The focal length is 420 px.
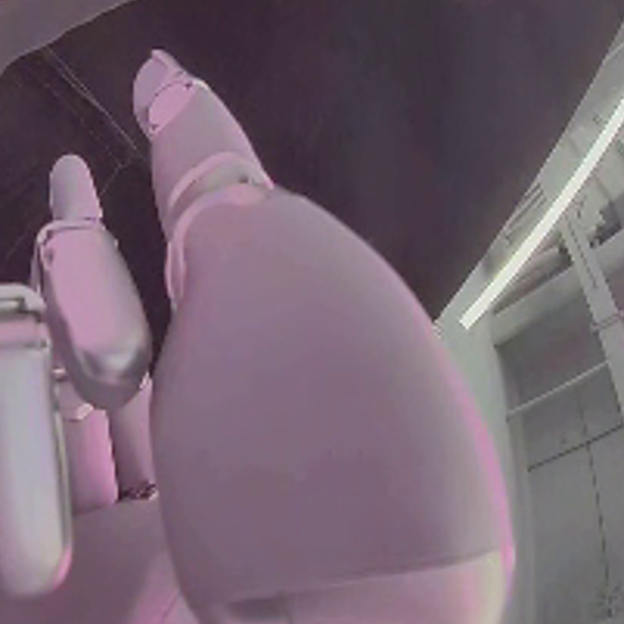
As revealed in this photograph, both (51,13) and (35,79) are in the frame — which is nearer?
(51,13)

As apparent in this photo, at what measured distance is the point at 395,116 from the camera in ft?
3.516

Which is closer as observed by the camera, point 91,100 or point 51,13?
point 51,13

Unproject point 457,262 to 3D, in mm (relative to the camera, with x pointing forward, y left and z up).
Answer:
(1331, -469, 116)

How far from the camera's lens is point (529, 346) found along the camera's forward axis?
9.573ft

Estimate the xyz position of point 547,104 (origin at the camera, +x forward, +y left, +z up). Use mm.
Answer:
(1179, -765, 478)

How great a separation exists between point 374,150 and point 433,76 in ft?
0.749

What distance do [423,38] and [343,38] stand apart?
221 mm

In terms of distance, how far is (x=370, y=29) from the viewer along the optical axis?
0.953m

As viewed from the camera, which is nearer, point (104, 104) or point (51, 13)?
point (51, 13)

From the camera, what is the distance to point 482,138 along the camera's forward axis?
116.1 cm

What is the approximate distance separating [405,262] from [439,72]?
443 mm

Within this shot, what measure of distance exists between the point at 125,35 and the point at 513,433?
296.7 cm

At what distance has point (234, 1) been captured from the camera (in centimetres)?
84.0

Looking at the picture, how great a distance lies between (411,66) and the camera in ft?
3.342

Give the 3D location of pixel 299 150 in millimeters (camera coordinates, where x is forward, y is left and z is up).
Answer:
(1044, 24, 327)

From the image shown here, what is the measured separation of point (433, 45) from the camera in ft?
3.300

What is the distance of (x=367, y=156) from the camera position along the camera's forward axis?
1.103m

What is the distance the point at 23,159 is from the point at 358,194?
83.9 centimetres

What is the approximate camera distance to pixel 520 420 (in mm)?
2865

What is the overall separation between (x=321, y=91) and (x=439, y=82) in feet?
1.090
